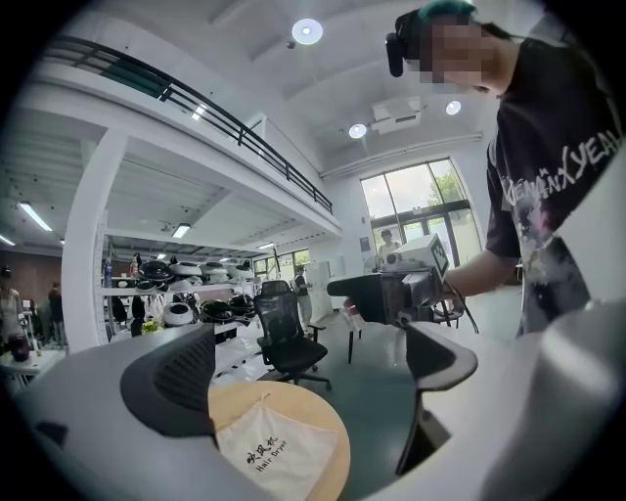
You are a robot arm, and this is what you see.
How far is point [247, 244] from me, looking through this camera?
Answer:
~4399 mm
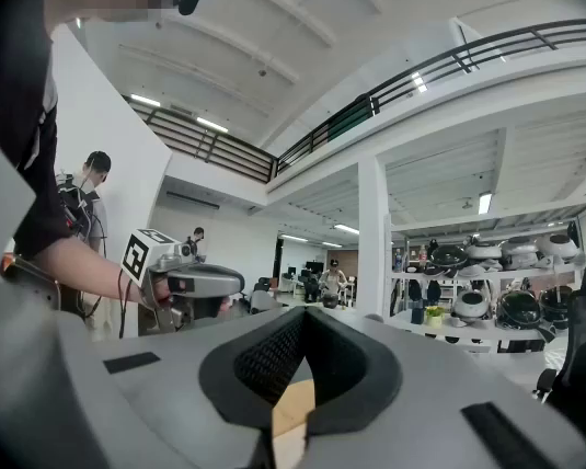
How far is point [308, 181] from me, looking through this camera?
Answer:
~2378 mm
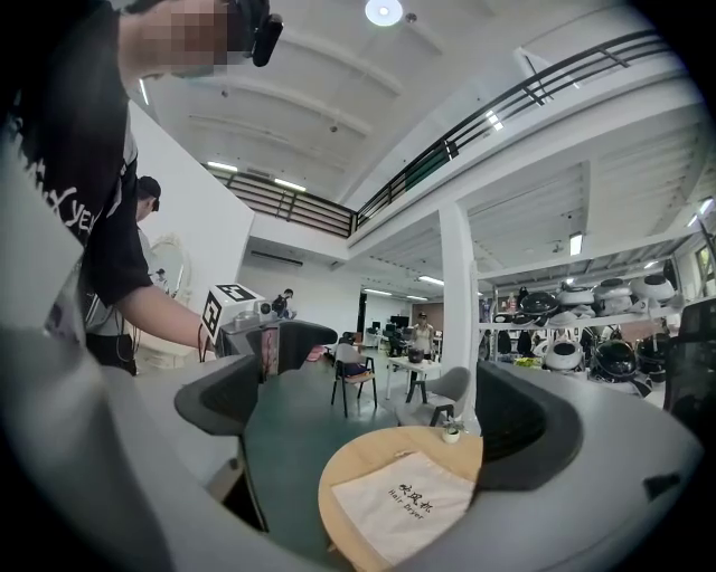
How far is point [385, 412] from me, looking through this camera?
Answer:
~1830 mm
